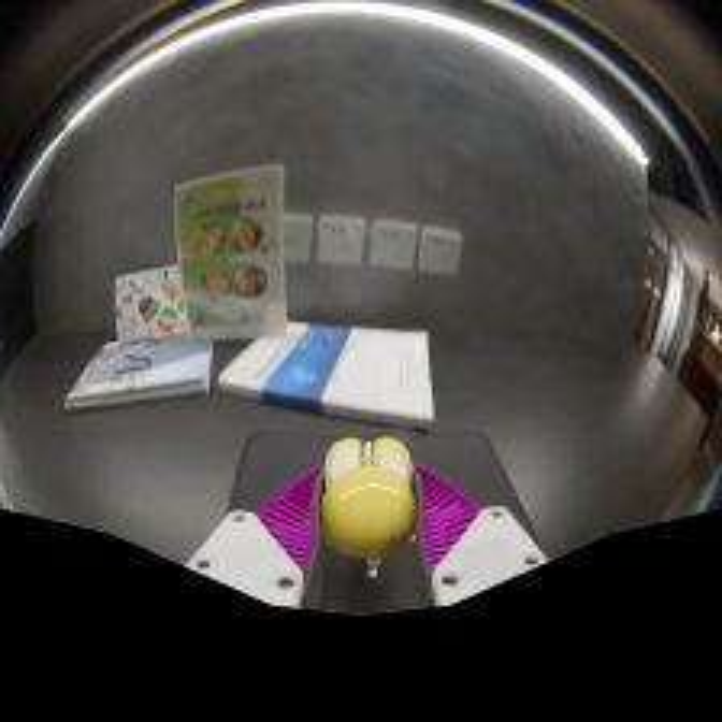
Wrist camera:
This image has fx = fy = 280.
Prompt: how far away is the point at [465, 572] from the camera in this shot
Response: 2.4 in

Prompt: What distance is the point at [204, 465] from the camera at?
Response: 10.0 in

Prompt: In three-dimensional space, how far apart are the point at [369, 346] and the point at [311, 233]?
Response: 9.8 in

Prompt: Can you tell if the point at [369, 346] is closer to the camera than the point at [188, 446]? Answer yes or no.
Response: No

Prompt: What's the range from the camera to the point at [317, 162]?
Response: 17.2 in

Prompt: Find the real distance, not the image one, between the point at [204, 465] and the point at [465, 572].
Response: 11.1 in

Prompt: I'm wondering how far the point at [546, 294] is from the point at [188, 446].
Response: 31.5 in

